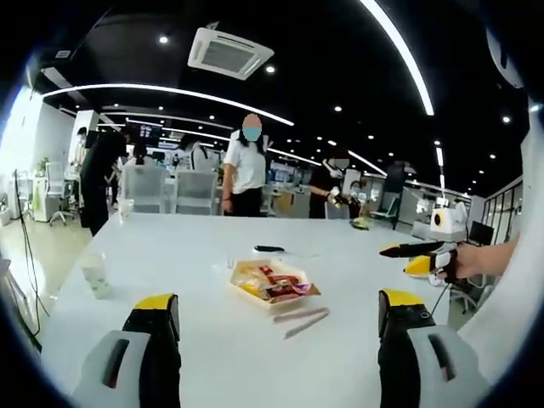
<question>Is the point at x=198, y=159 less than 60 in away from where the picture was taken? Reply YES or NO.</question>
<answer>NO</answer>
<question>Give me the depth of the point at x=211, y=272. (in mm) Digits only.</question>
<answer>457</answer>
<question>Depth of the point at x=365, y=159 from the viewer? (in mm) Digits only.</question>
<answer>4977</answer>
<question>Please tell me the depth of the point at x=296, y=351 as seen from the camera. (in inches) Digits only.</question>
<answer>9.6</answer>
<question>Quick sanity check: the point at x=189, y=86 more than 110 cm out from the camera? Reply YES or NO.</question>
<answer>YES</answer>
